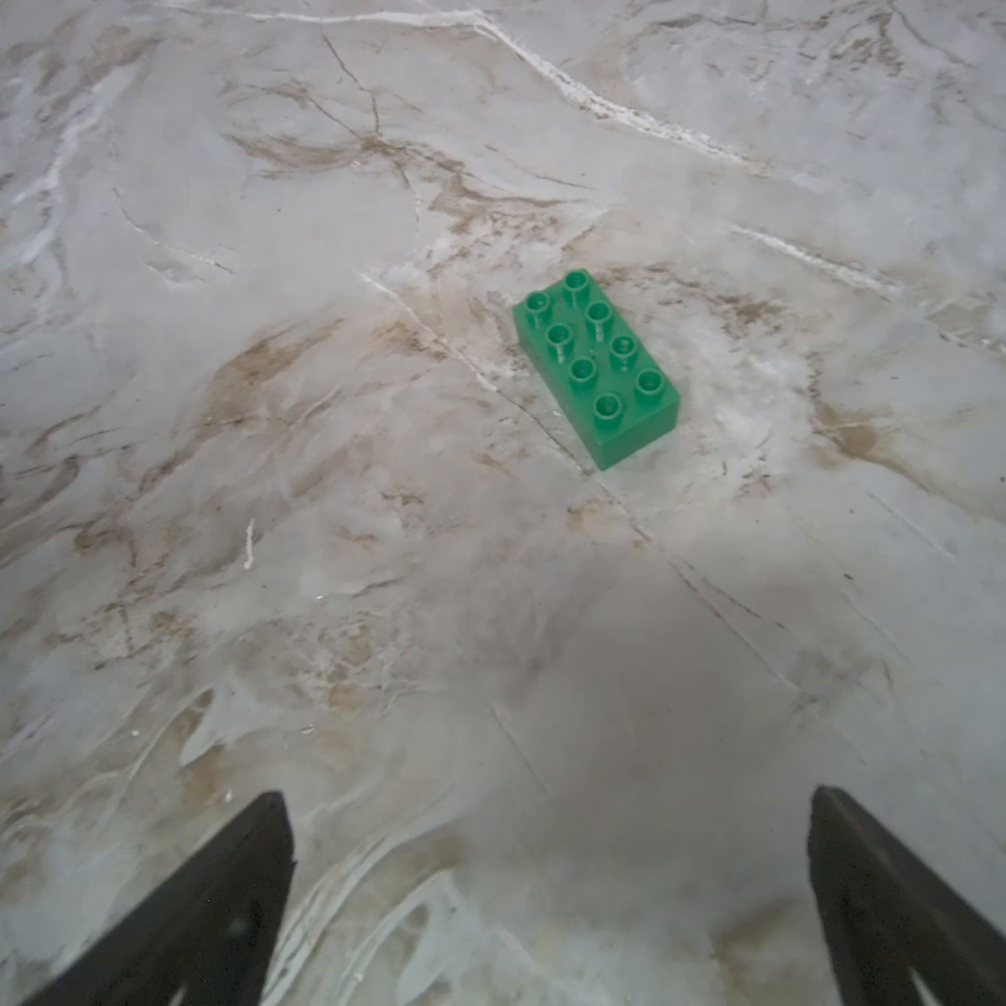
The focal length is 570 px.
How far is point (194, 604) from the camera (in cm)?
19.7
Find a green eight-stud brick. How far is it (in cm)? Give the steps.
Position in the image: (597, 370)
Edges: (548, 286), (646, 445)
Span in pixels = √((646 - 548)² + (445 - 286)²) = 187 px
Real span ≈ 6.7 cm
Depth = focal length × real span / span in pixels = 570 × 6.7 / 187 = 20.4 cm
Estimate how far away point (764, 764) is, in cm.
15.9
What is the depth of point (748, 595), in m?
0.18
